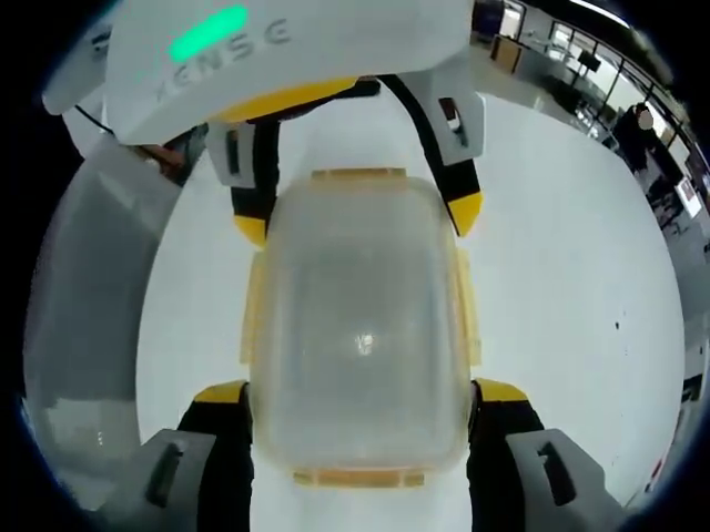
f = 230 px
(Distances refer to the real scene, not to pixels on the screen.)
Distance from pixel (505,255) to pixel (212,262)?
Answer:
28.8cm
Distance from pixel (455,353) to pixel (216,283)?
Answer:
20.6cm
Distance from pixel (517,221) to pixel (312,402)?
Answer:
25.5cm
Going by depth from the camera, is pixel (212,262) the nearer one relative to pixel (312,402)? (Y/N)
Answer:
N
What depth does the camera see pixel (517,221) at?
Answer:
21.0cm
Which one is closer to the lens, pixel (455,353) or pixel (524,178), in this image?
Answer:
Pixel (455,353)
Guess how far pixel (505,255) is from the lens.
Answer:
19.5cm
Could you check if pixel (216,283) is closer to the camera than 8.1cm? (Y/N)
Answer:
N
